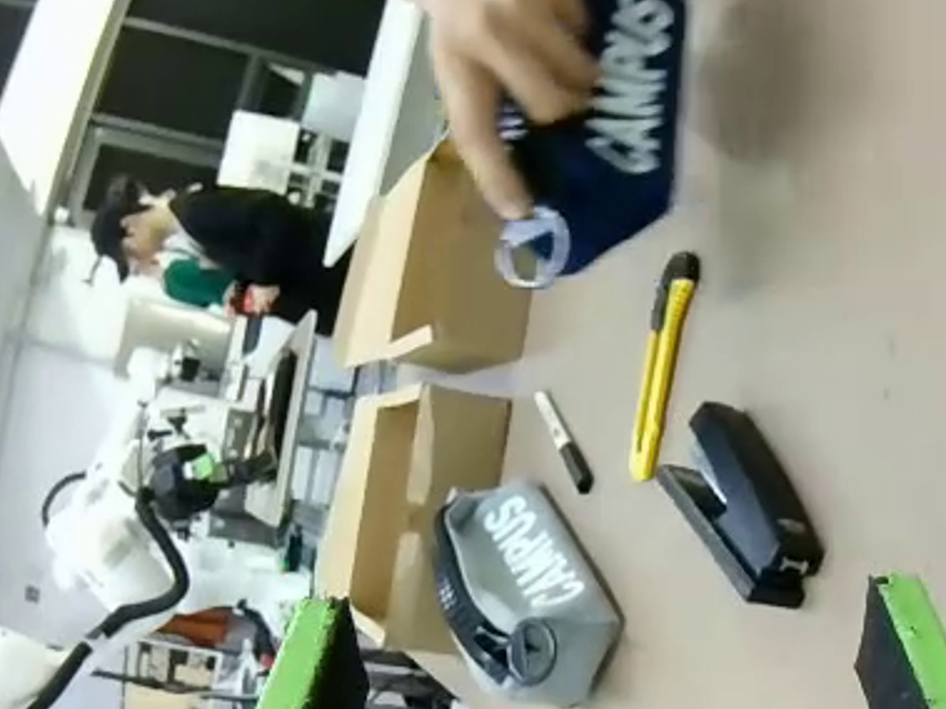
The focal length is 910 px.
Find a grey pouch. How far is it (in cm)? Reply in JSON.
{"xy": [530, 610], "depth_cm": 56.6}
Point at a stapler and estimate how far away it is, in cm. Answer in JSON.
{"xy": [740, 503], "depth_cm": 43.1}
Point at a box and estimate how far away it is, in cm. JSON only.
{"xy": [423, 440], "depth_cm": 80.3}
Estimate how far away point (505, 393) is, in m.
0.86
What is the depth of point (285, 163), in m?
5.99
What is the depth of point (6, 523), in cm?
518.5
